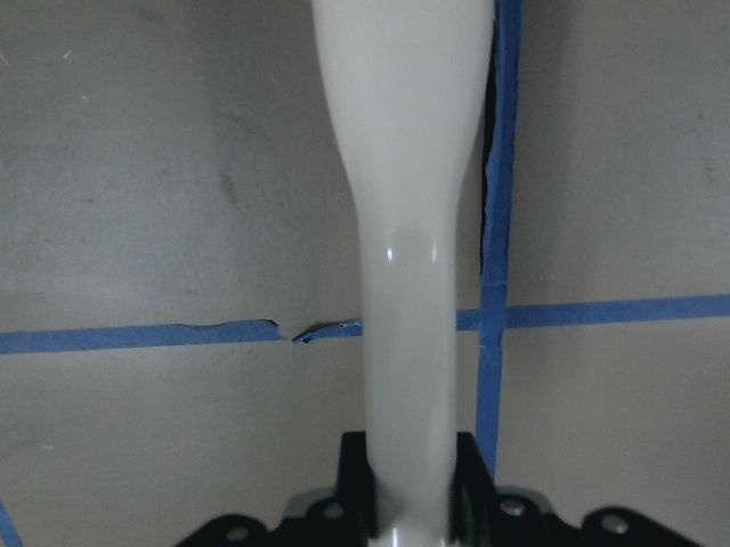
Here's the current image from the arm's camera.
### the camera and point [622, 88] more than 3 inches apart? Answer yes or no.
Yes

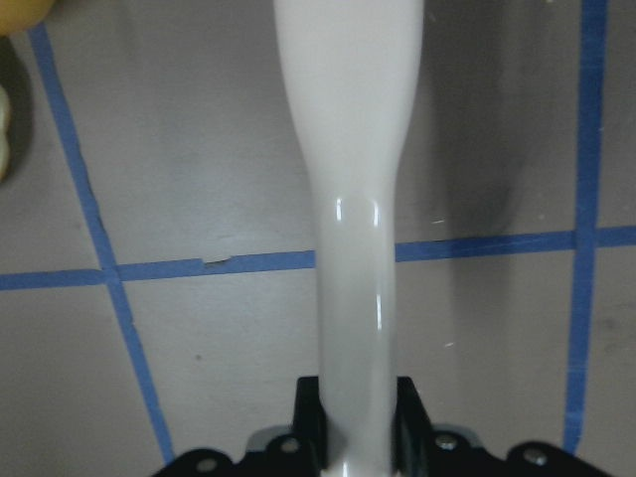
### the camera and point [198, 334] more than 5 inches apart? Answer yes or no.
Yes

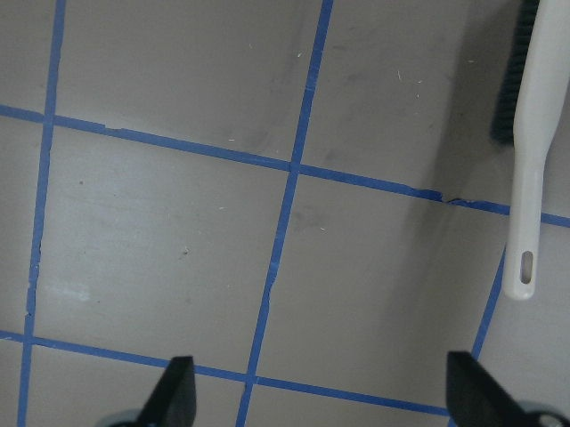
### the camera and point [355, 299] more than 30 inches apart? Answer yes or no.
No

